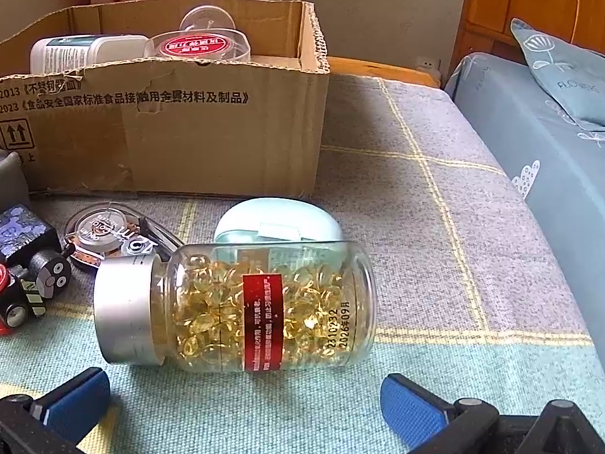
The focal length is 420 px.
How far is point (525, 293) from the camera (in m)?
0.187
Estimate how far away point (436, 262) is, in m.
0.200
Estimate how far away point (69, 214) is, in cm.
21.5
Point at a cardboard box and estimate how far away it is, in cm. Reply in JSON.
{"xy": [152, 125], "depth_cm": 18.9}
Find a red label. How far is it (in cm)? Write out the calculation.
Position in the image: (261, 290)
Endpoints: (262, 274), (264, 370)
Size in the image = √((264 − 262)² + (370 − 274)²) = 96 px
Real size ≈ 3.1 cm
Distance = focal length × real size ÷ size in the image = 420 × 3.1 ÷ 96 = 13.6 cm
